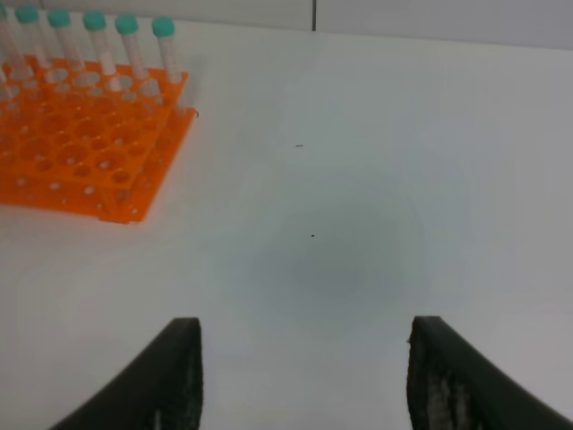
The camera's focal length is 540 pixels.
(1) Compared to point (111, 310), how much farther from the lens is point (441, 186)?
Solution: 94 millimetres.
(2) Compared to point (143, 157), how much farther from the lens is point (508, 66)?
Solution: 182 millimetres.
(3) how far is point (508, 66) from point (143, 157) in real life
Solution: 455 millimetres.
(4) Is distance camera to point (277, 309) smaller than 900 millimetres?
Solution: Yes.
